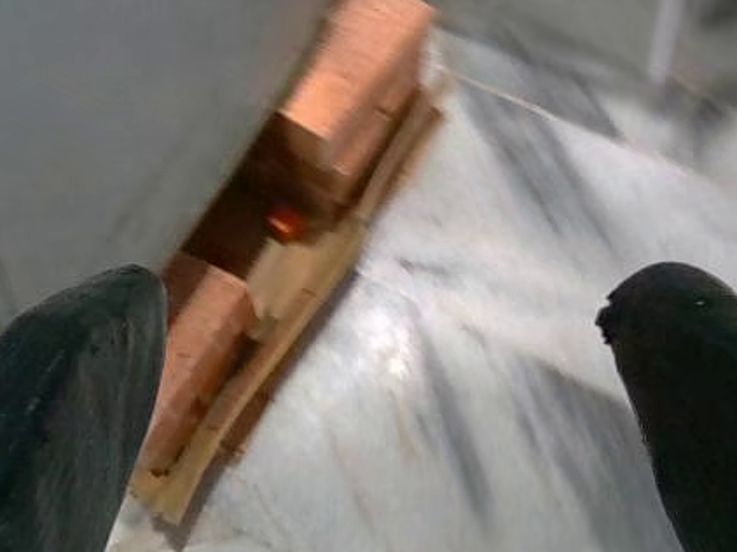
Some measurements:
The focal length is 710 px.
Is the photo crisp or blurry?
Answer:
blurry, as if from motion
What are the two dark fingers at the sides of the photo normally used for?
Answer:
gripping objects
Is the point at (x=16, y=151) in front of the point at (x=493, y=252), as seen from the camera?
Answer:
yes
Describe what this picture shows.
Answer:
Two dark gripper fingers are seen above a white and grey marbled surface, with a wooden structure holding reddish-brown blocks and a small orange-red spot beside a plain grey area.
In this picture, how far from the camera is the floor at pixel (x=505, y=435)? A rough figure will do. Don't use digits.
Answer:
seventy-five centimetres
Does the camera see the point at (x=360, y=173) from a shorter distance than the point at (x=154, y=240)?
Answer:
no
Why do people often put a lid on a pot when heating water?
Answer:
A lid traps heat, so the water boils faster.
